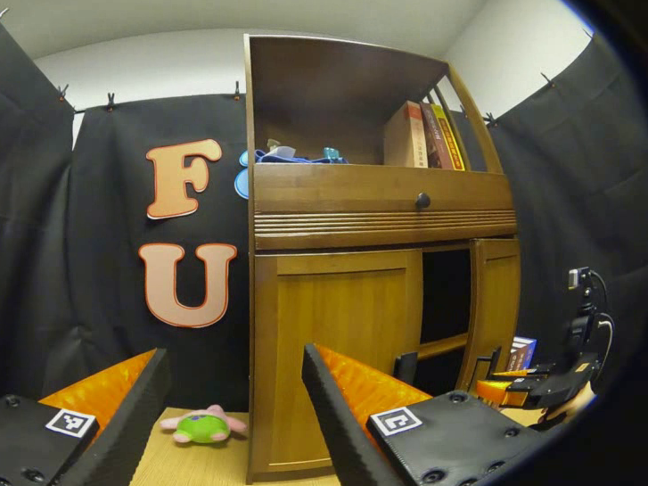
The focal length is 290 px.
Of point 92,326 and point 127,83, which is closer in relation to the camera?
point 92,326

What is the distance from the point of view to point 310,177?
433mm

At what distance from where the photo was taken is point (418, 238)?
1.505ft

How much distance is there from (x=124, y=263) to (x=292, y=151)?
681 mm

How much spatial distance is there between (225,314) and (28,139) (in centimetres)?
90.3

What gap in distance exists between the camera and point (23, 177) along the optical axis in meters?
0.433

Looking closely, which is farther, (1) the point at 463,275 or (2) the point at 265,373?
(1) the point at 463,275

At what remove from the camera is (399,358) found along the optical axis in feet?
1.441

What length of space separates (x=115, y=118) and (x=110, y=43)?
162.0 centimetres

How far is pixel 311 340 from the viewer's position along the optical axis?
404 millimetres

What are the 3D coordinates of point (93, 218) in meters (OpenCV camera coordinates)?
(-0.748, -0.082, 0.707)

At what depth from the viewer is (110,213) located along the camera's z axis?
2.480 ft

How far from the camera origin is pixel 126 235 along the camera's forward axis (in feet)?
2.519

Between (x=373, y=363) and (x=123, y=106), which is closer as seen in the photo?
(x=373, y=363)

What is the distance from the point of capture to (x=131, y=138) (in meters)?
0.815

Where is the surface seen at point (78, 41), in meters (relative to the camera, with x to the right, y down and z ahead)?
(-1.934, -2.036, 1.149)

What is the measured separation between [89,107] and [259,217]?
113.6 cm

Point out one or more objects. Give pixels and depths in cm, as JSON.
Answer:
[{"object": "green plush toy", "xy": [201, 427], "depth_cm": 53.3}, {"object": "wooden shoe cabinet", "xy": [377, 217], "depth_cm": 44.5}, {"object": "black bar handle", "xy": [404, 366], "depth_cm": 43.4}, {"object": "knob", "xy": [422, 201], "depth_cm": 45.9}]
